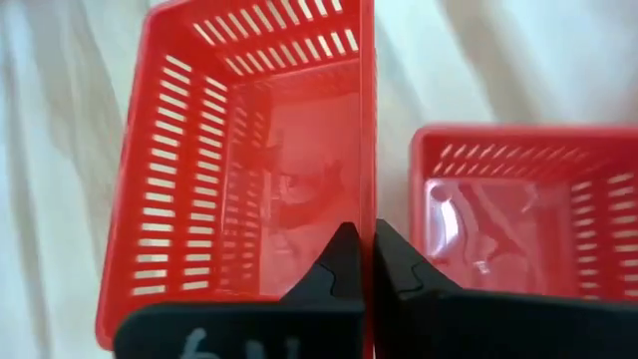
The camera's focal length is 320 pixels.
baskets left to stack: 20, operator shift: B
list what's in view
two baskets, black gripper fingers, pale cloth
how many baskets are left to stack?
There are 20 baskets left to stack.
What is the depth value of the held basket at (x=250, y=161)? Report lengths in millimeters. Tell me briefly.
Close to 189 mm.
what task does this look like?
picking up or placing a basket
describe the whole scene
A black gripper at the bottom of the frame is at the rim of a red slotted plastic basket. A second red basket sits to the right, a bit blurry and cut off by the frame edge. Both are over a pale, streaked surface that looks like cloth.
